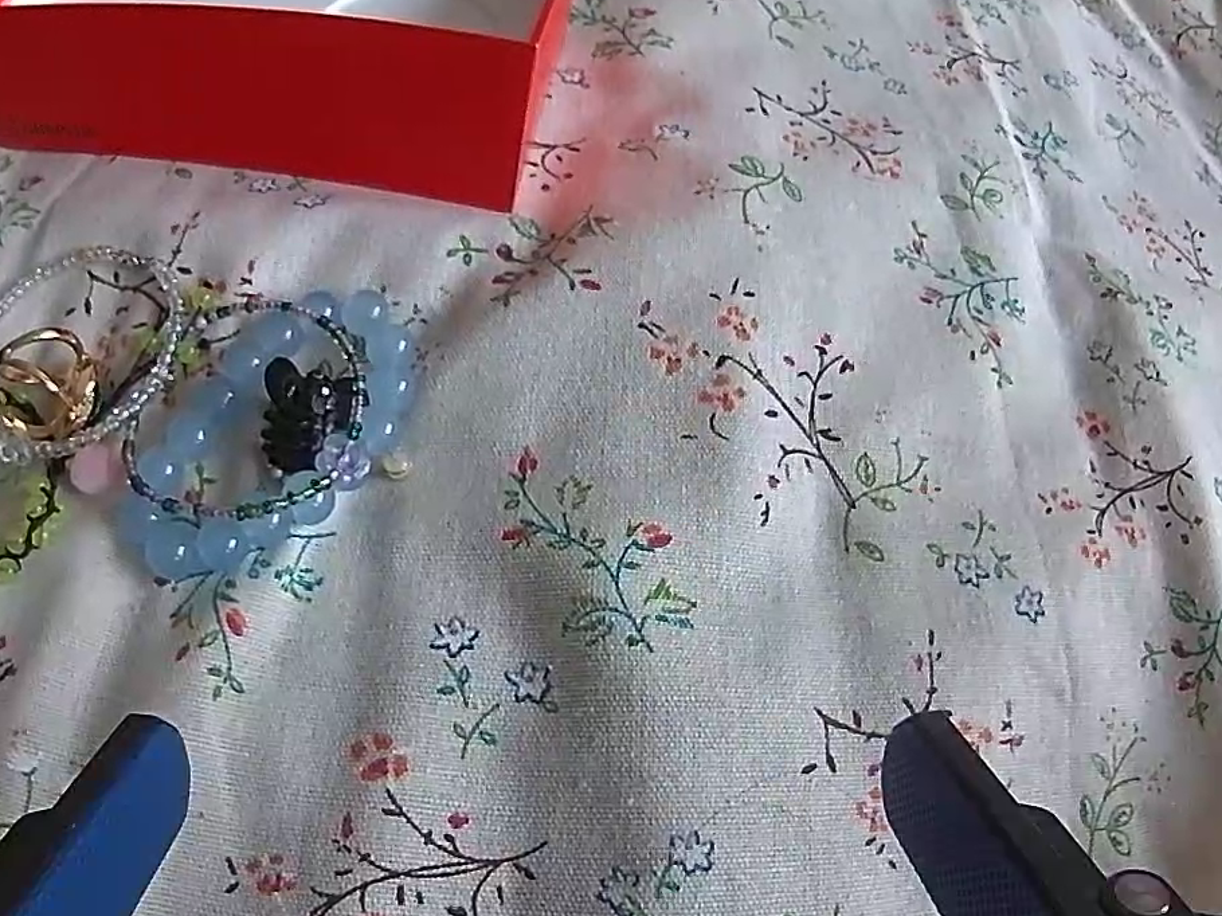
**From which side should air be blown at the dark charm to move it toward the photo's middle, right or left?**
Left.

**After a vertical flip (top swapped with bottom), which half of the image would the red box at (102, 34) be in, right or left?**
Left.

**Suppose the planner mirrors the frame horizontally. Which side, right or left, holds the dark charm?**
Right.

